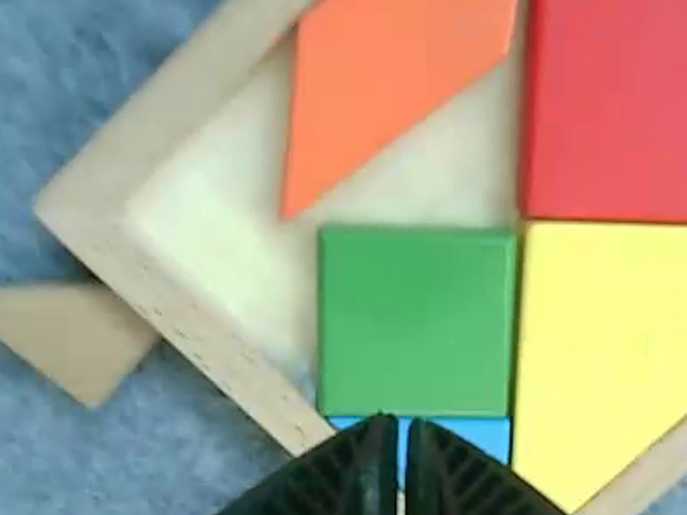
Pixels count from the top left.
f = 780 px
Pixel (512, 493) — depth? 10.2 centimeters.
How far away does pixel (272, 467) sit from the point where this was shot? 16.9 centimeters.
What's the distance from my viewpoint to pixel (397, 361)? 14.7 centimeters.
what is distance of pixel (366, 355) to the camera 14.7 centimeters.
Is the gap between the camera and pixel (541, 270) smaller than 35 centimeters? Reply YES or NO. YES.
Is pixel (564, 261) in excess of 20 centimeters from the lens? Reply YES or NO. NO.
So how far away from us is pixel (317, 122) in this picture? 13.7 centimeters.
